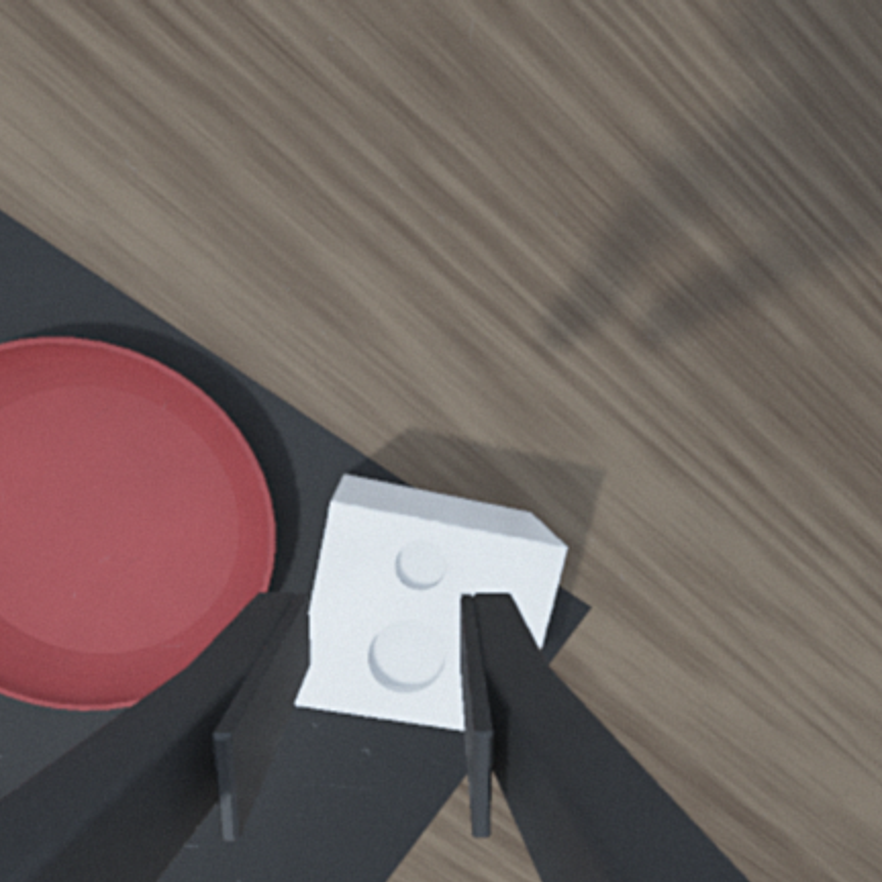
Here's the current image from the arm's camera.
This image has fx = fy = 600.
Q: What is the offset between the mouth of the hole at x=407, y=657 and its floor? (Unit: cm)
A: 0.5 cm
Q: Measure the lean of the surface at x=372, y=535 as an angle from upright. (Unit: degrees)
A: 90°
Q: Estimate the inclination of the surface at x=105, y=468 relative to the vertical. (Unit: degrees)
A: 90°
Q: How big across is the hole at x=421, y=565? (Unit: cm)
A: 1.9 cm
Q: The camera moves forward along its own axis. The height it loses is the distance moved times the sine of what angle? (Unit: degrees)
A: 83°
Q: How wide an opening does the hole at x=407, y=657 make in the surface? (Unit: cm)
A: 2.9 cm
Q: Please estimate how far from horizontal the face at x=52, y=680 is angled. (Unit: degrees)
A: 44°
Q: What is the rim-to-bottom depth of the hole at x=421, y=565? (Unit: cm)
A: 0.4 cm
